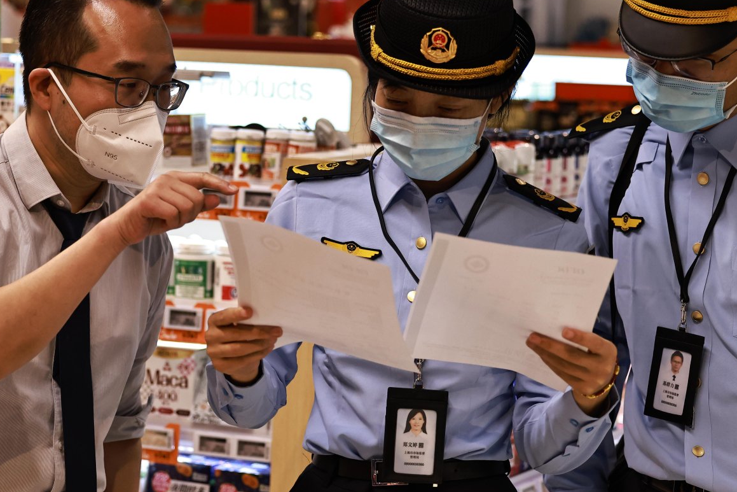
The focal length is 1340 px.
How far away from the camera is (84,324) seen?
221cm

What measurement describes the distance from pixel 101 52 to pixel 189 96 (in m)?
1.79

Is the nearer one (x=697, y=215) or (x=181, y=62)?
(x=697, y=215)

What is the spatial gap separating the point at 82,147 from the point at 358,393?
24.1 inches

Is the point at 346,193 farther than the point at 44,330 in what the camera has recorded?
Yes

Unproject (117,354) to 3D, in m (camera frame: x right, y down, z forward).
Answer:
(-0.43, 0.19, 2.31)

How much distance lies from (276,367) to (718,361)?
30.4 inches

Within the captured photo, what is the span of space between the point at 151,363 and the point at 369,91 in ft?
4.89

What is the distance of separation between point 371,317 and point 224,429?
1.59 meters

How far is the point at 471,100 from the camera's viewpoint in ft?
7.12

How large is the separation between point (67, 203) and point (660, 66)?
103 cm

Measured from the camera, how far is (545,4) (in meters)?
7.81

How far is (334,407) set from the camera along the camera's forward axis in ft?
7.40

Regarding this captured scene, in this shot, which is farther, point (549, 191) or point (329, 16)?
point (329, 16)

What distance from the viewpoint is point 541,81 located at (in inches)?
263

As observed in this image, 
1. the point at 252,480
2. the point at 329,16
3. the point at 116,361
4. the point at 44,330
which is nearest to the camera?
the point at 44,330

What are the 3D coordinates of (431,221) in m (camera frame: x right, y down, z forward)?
(0.11, -0.04, 2.28)

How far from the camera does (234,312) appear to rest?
2.03m

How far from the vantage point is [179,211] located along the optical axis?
1.96m

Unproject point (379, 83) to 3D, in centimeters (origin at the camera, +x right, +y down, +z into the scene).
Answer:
(2, -27, 223)

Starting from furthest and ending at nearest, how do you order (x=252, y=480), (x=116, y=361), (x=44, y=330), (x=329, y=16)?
(x=329, y=16)
(x=252, y=480)
(x=116, y=361)
(x=44, y=330)

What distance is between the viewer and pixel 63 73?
2227mm

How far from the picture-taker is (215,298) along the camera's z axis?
11.8ft
